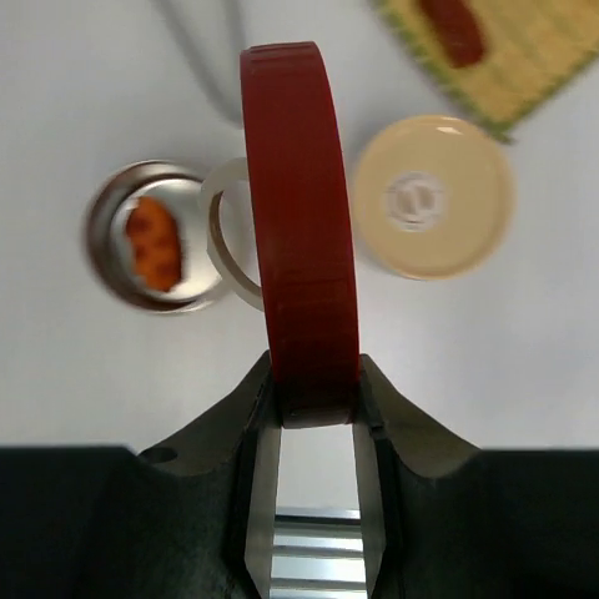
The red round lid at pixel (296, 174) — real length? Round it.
10 centimeters

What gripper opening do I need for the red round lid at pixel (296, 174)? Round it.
2 centimeters

